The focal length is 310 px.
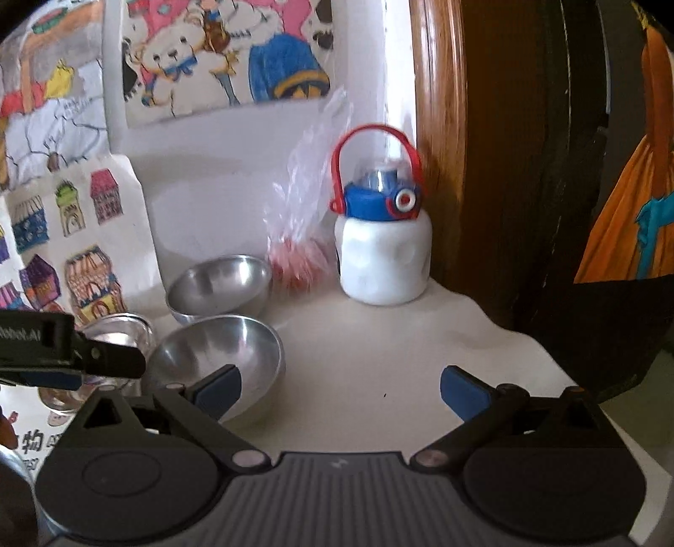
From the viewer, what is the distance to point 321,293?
39.1cm

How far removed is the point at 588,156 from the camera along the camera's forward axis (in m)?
0.381

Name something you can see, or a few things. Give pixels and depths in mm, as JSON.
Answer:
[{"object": "plate", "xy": [114, 336], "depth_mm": 300}]

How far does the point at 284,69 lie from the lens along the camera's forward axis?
1.019ft

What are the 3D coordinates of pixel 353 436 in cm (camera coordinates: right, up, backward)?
(0.9, -11.0, -21.9)

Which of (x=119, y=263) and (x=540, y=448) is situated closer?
(x=540, y=448)

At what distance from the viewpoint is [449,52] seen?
0.262 m

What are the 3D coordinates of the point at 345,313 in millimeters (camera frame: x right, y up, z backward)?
(4, -24, -355)

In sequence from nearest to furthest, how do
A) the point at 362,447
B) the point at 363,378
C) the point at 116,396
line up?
the point at 116,396 → the point at 362,447 → the point at 363,378

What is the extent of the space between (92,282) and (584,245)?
2.709ft

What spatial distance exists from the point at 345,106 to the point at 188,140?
0.613 feet

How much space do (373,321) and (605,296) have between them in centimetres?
64.3

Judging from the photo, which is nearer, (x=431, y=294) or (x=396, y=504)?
(x=396, y=504)

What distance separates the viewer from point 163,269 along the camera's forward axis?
0.352m

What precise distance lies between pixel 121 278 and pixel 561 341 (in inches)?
34.00

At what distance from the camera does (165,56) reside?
234 mm

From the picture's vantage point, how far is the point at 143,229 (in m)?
0.319

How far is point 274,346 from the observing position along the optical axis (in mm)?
240
